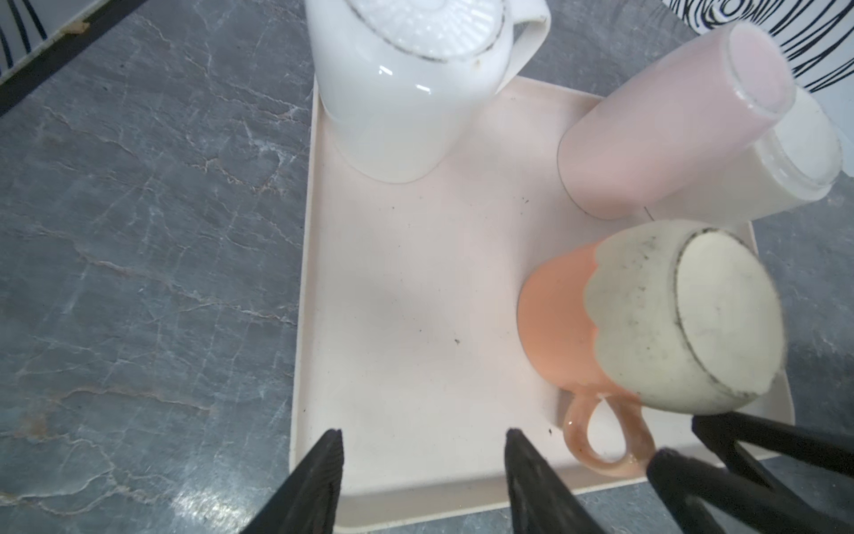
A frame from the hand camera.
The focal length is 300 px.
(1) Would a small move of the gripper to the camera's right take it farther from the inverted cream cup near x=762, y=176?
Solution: no
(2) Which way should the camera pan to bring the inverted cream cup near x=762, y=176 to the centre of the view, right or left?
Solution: right
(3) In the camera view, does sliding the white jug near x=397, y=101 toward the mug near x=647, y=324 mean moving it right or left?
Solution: right
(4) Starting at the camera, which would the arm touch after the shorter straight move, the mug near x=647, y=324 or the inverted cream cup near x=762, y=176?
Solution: the mug
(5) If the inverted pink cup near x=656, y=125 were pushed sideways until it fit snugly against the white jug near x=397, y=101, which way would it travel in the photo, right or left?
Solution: left
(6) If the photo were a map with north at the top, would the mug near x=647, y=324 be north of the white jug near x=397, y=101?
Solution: no
